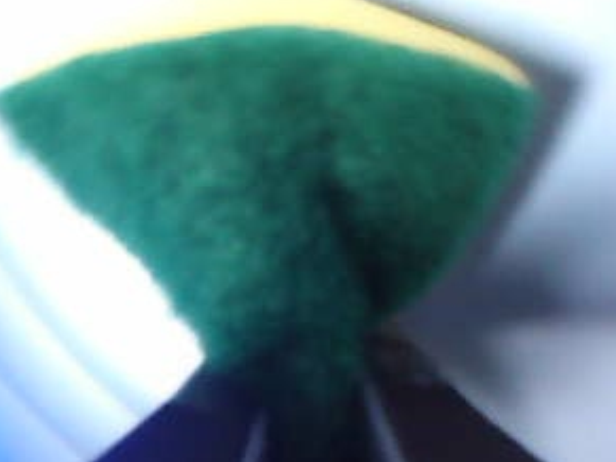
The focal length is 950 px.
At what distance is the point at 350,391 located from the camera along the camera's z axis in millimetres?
105

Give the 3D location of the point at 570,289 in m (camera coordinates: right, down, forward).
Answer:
(0.037, 0.008, 0.135)

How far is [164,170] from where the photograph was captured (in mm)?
114

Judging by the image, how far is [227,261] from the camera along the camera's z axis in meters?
0.11

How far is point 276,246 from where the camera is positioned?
11.2cm

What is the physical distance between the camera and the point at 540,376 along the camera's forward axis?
145mm

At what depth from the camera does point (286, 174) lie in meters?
0.11

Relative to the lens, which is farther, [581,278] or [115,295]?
[115,295]

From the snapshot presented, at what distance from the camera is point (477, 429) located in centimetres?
9.6

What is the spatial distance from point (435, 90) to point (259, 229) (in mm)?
29

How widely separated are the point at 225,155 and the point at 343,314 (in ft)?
0.08

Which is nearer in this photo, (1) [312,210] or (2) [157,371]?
(1) [312,210]

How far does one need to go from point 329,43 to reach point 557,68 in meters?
0.03

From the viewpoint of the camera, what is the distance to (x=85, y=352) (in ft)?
0.57

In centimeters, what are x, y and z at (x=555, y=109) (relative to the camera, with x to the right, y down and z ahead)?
(3.1, -1.5, 12.0)

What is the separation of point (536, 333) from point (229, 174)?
56 mm

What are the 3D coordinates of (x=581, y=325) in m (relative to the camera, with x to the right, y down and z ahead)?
(0.039, 0.013, 0.138)

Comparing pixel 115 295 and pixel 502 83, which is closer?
pixel 502 83

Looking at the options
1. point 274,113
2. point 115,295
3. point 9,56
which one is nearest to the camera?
point 274,113

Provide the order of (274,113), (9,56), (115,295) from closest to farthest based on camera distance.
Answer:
(274,113) < (9,56) < (115,295)

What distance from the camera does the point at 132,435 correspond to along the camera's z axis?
0.09 meters

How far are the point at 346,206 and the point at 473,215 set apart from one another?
0.057 ft

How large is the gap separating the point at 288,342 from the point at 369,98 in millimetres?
31
